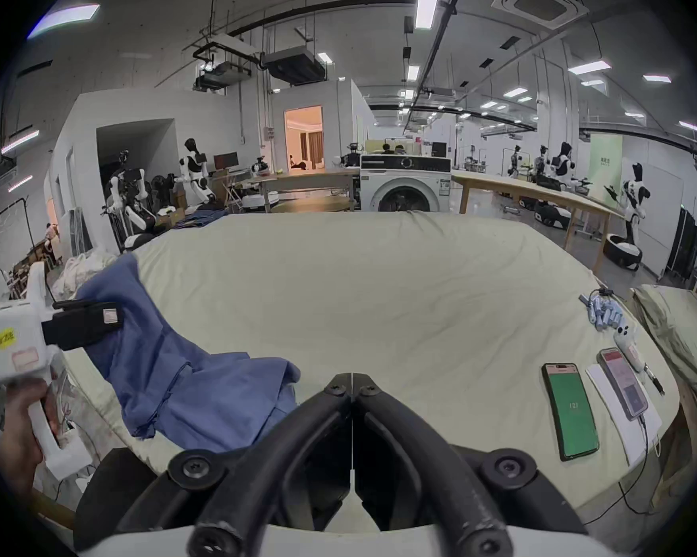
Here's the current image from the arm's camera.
[request] Quick one: depth of pixel 281,116?
[reply] 5.188 meters
[request] Need to know the nearer one: pixel 445,92 or pixel 426,262.
[reply] Pixel 426,262
[request] Which is further into the scene, pixel 194,148 or pixel 168,279?
[reply] Pixel 194,148
[request] How far back from the lens is pixel 407,356?
[reply] 0.313 meters
